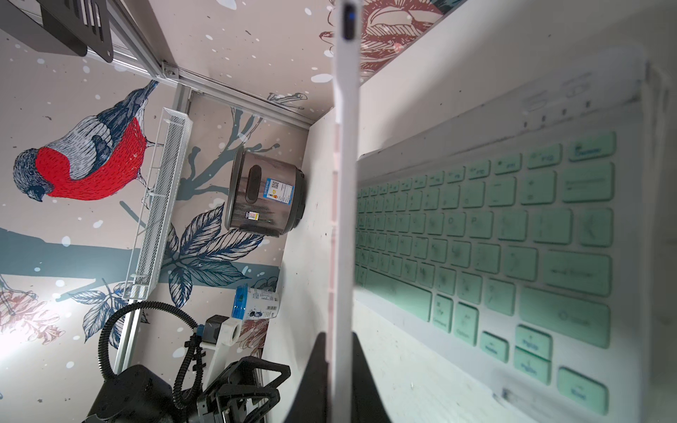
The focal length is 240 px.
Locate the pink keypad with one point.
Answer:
(343, 184)

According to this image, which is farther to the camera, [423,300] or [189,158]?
[189,158]

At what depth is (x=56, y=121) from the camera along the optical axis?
1.900 feet

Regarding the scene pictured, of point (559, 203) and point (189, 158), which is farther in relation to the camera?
point (189, 158)

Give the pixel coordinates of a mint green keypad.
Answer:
[494, 238]

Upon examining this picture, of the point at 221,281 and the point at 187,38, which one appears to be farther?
the point at 221,281

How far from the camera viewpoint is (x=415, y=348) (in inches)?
7.96

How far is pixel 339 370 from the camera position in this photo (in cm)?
6.7

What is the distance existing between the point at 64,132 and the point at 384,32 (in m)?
0.781

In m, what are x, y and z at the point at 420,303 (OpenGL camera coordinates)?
(0.059, -0.062, -0.167)

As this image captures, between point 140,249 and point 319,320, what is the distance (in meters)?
0.587

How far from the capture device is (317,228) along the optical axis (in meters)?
0.493

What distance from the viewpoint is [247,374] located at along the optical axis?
369mm

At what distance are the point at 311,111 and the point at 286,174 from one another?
223 mm

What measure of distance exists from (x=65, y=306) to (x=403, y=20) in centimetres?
97.1

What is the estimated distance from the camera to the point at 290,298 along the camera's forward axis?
1.893 ft

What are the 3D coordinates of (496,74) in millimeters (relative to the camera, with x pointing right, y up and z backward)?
(121, 94, -179)

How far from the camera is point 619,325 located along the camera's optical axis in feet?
0.270

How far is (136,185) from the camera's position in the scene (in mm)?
648
